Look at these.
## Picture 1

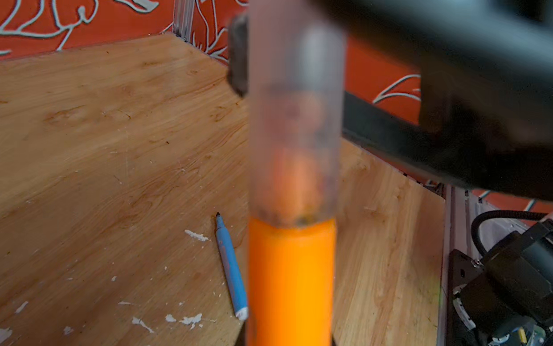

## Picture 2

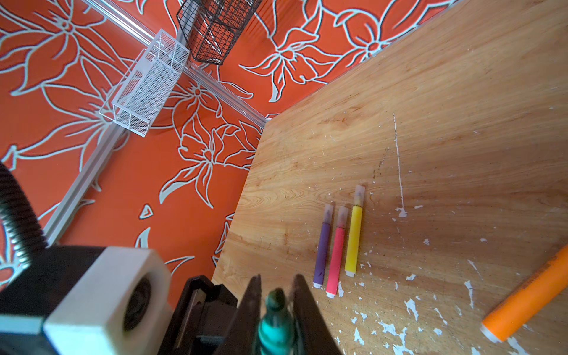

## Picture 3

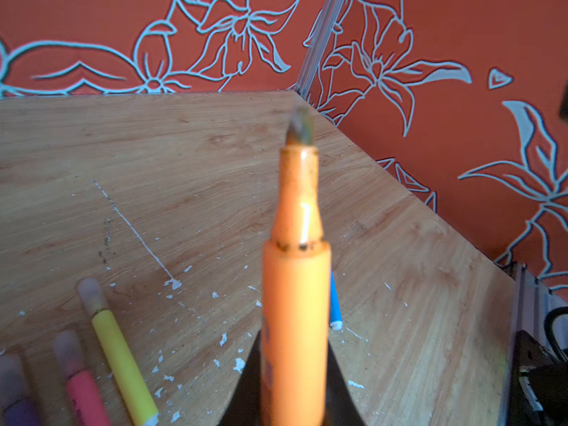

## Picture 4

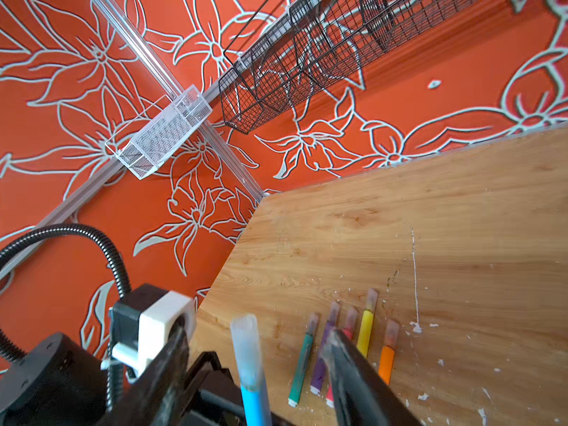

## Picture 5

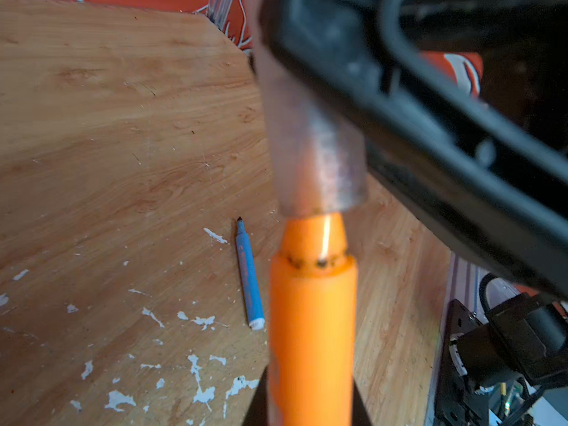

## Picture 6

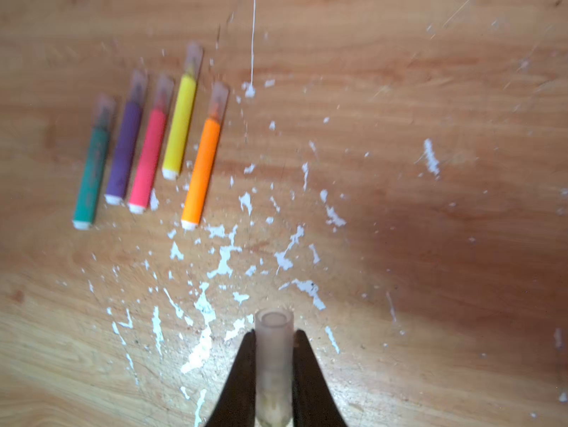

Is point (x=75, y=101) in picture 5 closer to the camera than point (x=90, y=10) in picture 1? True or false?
true
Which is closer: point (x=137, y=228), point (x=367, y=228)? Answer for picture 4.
point (x=367, y=228)
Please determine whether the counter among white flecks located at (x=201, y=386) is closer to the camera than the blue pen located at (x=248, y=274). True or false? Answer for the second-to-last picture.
true
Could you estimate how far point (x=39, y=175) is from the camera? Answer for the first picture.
~34.5 centimeters
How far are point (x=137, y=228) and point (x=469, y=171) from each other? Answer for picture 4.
~77.8 centimeters
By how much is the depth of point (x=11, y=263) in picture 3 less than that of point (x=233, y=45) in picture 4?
34.6 centimeters
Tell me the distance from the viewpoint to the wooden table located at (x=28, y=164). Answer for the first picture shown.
~35.0 centimeters
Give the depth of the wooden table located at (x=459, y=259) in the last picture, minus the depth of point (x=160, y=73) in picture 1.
-38.9 centimeters
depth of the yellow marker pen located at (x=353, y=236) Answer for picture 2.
~30.9 centimeters
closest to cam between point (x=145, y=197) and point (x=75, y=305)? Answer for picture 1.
point (x=75, y=305)
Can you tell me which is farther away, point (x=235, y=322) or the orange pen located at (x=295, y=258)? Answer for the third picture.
point (x=235, y=322)
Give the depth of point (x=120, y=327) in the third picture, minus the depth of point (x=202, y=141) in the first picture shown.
-24.9 centimeters
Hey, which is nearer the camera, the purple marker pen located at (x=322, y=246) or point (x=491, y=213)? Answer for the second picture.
point (x=491, y=213)
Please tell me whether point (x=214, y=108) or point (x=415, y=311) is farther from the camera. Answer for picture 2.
point (x=214, y=108)
